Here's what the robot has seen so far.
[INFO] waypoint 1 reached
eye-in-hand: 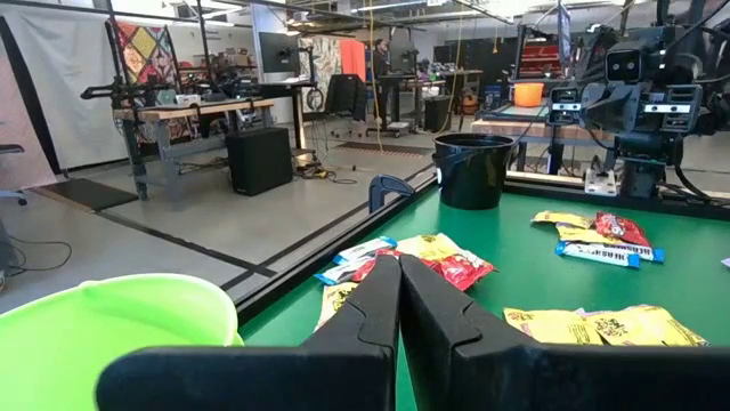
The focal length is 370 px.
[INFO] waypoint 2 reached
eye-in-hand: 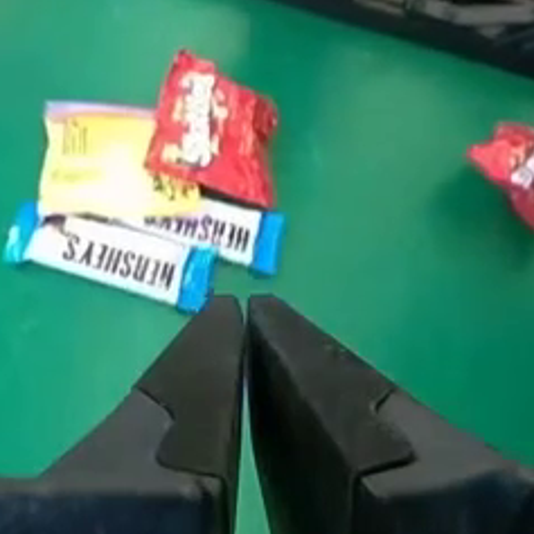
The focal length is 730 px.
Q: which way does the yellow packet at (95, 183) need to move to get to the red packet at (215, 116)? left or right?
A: Right
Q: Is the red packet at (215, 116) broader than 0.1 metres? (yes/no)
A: No
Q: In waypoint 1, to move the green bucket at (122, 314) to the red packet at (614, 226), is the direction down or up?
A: Up
